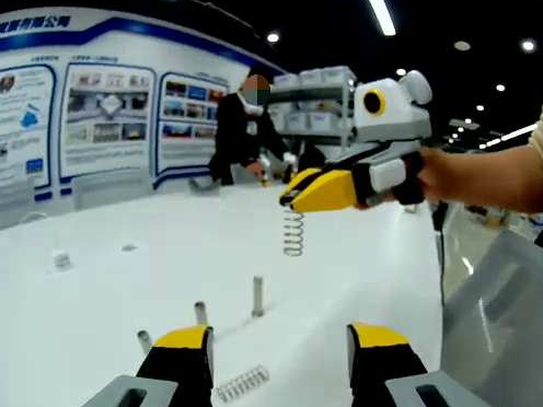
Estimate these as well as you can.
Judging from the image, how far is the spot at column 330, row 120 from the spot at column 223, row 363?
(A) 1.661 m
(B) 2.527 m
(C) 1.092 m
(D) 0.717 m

B

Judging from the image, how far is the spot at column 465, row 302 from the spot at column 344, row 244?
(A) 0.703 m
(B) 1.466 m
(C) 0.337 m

C

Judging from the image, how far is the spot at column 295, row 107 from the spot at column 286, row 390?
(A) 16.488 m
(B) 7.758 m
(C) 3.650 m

C

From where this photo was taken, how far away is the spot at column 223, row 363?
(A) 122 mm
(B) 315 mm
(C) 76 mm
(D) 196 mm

D

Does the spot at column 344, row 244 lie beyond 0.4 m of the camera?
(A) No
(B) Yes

B

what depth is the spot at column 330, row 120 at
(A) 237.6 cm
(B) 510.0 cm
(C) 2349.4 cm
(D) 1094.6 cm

A

